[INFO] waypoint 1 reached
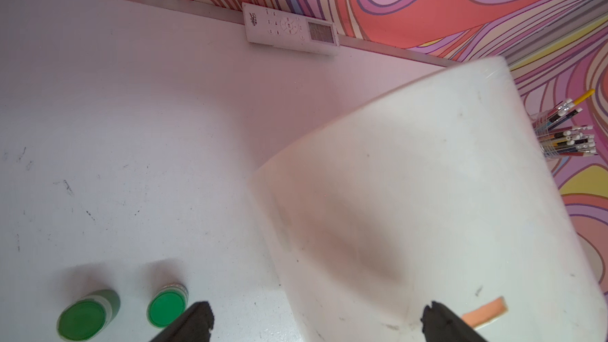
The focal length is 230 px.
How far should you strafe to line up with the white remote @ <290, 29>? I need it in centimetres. left 3.9 cm
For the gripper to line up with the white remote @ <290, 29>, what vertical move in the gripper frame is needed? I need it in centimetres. up 13.0 cm
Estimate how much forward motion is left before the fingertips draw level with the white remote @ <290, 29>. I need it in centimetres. about 35.1 cm
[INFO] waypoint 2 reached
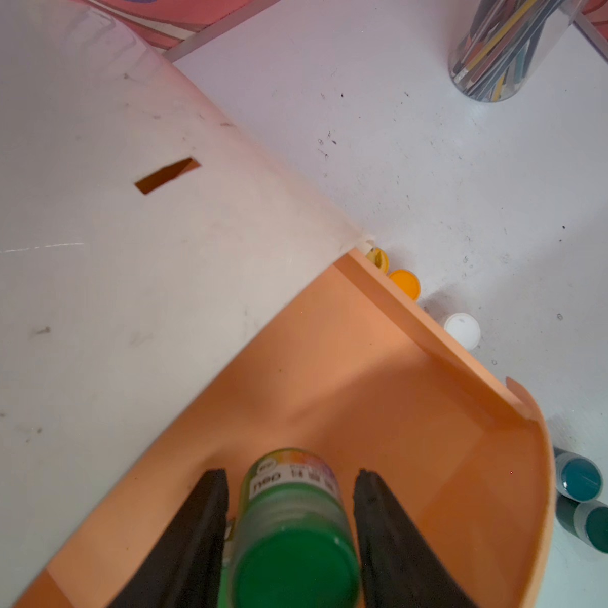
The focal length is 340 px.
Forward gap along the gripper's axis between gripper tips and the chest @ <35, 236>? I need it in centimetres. about 3.6 cm
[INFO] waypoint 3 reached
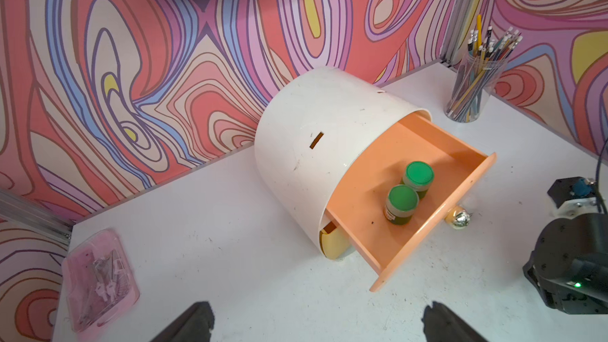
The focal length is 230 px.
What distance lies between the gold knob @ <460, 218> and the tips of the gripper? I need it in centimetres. about 20.5 cm
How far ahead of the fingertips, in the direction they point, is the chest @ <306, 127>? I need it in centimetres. about 22.4 cm
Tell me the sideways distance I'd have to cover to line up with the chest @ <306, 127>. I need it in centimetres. left 1.2 cm
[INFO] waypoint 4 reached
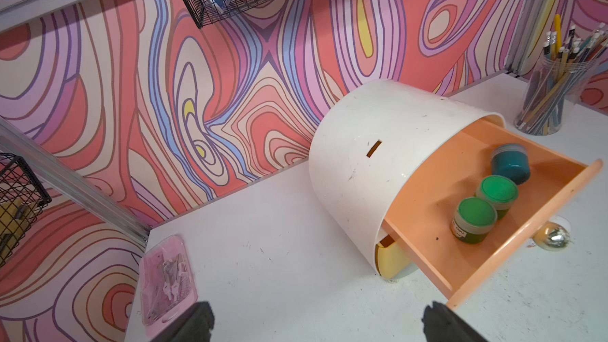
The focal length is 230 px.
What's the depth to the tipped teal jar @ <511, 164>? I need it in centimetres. about 25.7 cm
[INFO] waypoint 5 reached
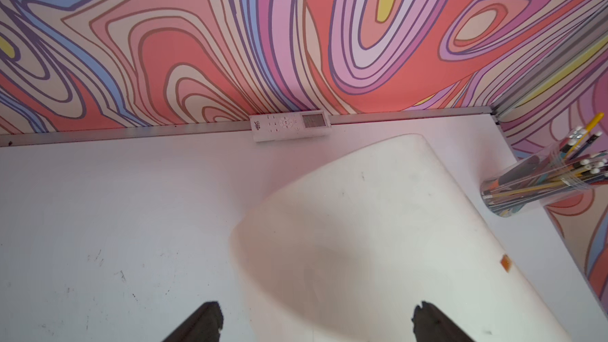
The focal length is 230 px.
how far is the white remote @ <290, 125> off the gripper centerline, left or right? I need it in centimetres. left 4.9 cm
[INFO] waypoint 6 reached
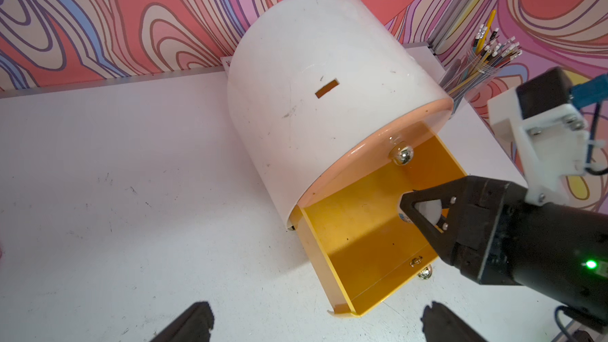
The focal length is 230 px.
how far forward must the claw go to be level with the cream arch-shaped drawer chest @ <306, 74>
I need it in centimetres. about 16.5 cm
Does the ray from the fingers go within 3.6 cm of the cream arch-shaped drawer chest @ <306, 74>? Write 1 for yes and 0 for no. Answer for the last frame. 0
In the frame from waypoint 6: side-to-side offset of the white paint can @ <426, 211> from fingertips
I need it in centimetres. right 11.1 cm
